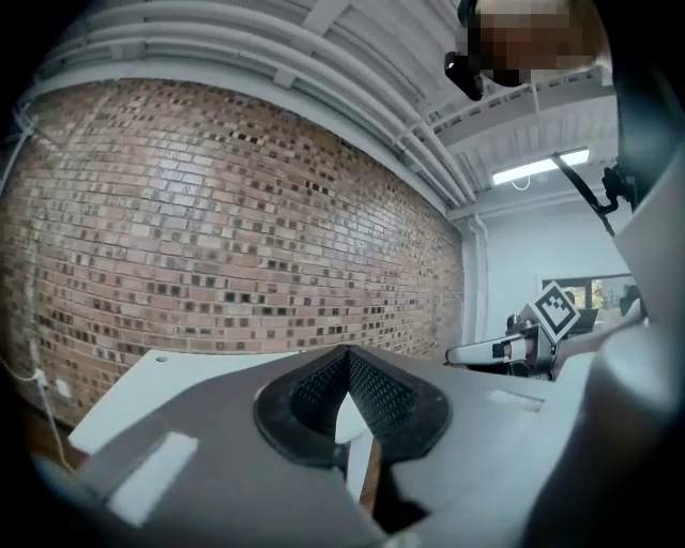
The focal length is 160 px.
Q1. If I'm looking through this camera, how far away is the surface at (259, 285) (inches)? Leave out the unit.
A1. 29.9

Q2. Give me the direct distance from the surface at (340, 145) to the surface at (209, 321). Give it in inches. Leave out the unit.
A2. 58.8

Q3. How far off is the surface at (340, 145) from whoever took this picture (inches)? Leave out the unit.
A3. 44.2

Q4. At what distance from the camera does the surface at (477, 171) appear (inches)? Leave out the unit.
A4. 71.6

